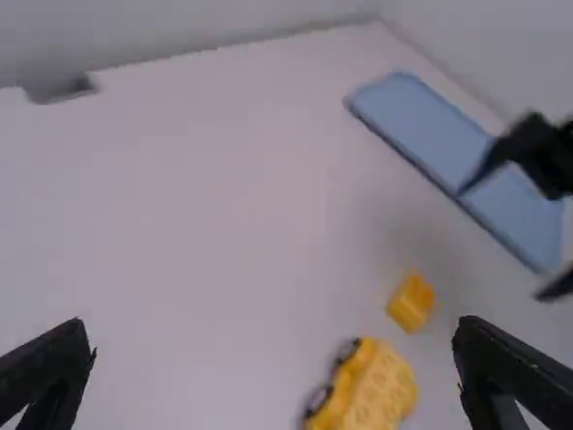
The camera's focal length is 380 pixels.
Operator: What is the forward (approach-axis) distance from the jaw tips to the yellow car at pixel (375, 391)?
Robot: 10.2 centimeters
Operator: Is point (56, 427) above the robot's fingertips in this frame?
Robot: No
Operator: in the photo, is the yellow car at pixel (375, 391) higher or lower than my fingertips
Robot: Lower
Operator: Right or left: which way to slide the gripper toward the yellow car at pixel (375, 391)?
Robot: Right
